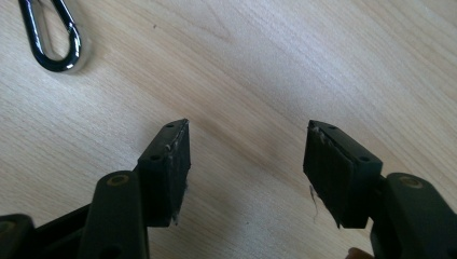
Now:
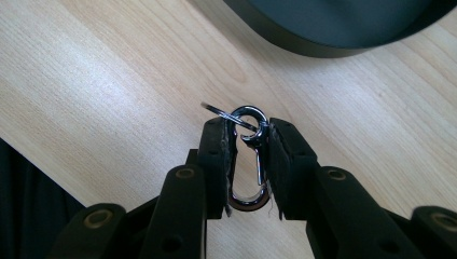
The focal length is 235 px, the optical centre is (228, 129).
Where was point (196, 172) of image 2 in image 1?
on the gripper
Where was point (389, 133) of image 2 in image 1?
[356, 27]
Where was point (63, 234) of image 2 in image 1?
on the gripper
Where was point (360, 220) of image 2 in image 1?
on the gripper
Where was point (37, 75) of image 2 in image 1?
out of view
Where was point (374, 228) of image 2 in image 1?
on the gripper
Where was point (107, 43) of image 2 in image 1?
out of view
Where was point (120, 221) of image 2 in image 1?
on the gripper
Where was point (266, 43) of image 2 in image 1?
out of view
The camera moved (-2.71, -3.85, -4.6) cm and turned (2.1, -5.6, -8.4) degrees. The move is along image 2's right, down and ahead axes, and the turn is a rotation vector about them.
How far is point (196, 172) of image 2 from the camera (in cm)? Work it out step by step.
Match in image 1: it moves with the camera, so can't triangulate
Depth by eye ≈ 7.3 cm
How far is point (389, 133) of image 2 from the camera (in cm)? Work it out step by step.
Match in image 1: (356, 27)
Lens distortion: small
Without the rotation = (356, 27) rotated by (-2.1, 5.6, 8.4) degrees = (399, 53)
Parallax in y = 53 - 133 = -80 px
Pixels from centre = 53 - 129 = -76 px
Depth = (focal length × move down - pixels from centre × move ahead) / parallax = (235 × (-3.85) - (-76) × (-4.6)) / (-80) = (-904.75 - 349.6) / (-80) = -1254.35 / (-80) = 15.7 cm
